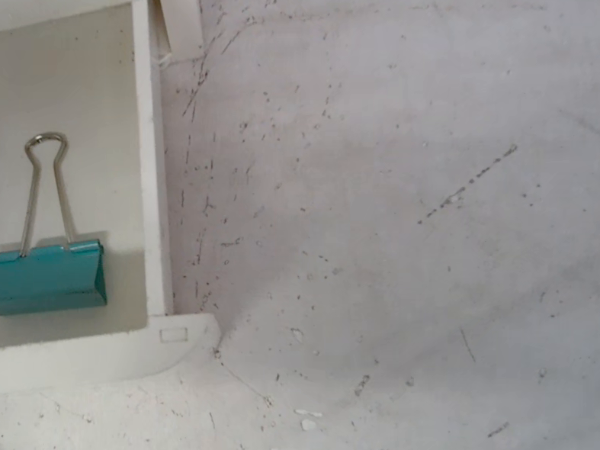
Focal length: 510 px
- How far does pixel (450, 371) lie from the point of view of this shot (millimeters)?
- 238 millimeters from the camera.
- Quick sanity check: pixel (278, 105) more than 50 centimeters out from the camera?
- No.
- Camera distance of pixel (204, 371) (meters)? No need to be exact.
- It's about 0.22 meters away.
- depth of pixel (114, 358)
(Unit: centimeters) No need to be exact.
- Roughly 15 centimeters from the viewpoint.
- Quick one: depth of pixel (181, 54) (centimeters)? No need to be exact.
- Looks like 26 centimeters.
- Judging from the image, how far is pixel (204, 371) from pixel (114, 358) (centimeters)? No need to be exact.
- Best guess: 8 centimeters.
